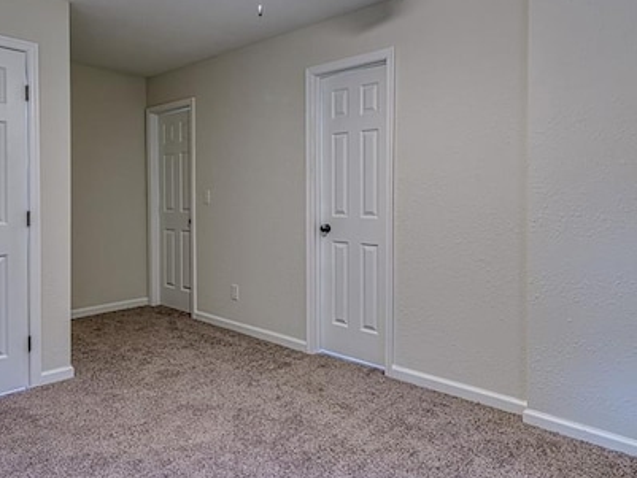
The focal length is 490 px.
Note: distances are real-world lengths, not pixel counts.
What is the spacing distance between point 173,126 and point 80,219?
4.11 feet

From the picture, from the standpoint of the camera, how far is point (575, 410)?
2.40 metres

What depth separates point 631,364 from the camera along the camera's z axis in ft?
7.33

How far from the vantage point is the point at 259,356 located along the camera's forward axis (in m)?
3.49

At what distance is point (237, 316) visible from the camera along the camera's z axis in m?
4.10

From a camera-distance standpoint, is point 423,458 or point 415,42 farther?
point 415,42

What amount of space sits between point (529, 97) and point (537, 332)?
3.81ft

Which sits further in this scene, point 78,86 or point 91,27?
point 78,86

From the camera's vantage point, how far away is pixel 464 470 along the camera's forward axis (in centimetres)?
212

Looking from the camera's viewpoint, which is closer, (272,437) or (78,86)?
(272,437)

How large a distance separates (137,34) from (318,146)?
1.60 meters

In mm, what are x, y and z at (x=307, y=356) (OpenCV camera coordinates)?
(-87, 821, 3514)

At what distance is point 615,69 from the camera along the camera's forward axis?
2.16m

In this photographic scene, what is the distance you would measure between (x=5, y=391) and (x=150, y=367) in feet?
2.69

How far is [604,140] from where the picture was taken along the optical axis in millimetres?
2219

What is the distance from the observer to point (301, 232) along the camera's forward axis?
11.7 feet

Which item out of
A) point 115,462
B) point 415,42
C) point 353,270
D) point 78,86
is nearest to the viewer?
point 115,462

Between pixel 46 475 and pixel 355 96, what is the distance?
266 centimetres

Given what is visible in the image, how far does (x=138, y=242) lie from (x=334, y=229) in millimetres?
2431

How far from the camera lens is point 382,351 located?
325 cm

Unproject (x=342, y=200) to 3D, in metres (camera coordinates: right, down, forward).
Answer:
(0.16, -0.27, 3.38)

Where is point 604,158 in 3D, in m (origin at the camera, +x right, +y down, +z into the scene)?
(1.28, -0.37, 2.23)

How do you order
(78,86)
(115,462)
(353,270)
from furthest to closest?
(78,86), (353,270), (115,462)
